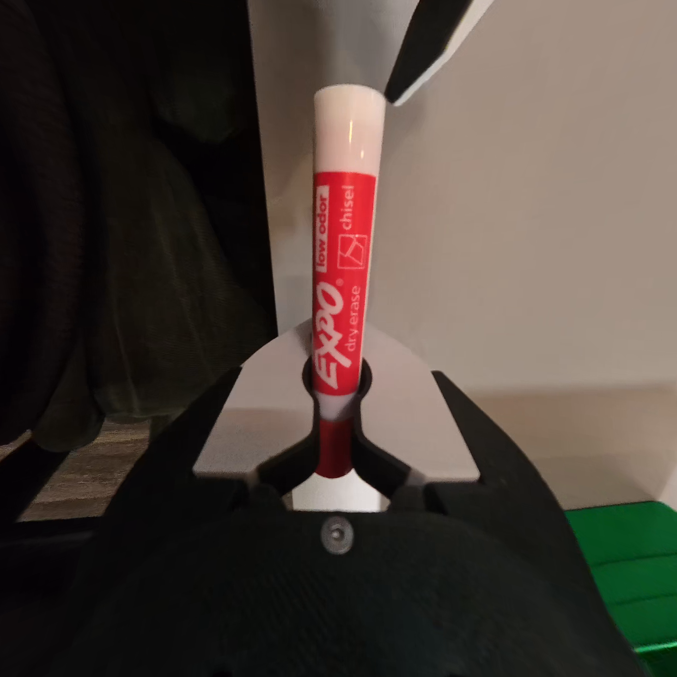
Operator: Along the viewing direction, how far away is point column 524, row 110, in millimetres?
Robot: 160
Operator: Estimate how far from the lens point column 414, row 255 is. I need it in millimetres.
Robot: 183
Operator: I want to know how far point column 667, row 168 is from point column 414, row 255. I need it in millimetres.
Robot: 167
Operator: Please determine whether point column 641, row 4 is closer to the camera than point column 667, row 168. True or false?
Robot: true
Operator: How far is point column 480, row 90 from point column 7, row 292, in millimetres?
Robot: 281
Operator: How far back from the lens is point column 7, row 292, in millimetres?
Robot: 155
